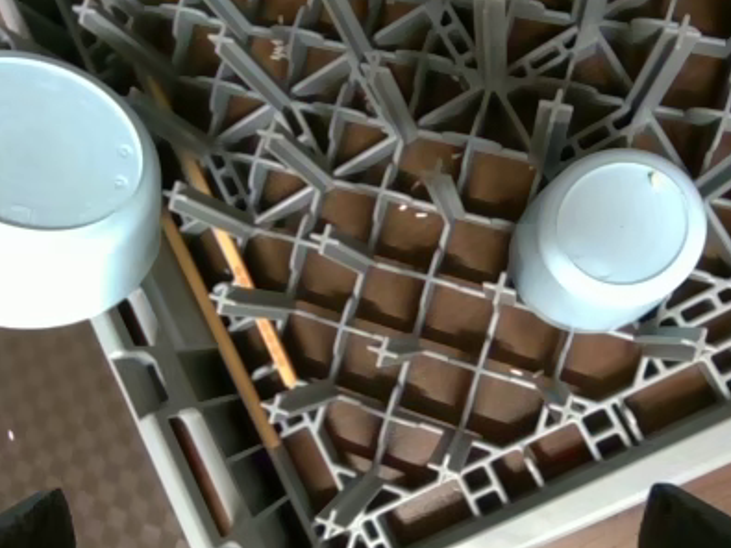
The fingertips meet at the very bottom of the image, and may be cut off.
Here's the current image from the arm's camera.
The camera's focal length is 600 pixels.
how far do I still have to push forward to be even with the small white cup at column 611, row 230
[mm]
around 133 mm
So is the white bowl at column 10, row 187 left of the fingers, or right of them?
left
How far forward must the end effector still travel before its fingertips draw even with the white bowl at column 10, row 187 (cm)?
around 15.0 cm
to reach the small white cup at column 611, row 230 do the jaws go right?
yep
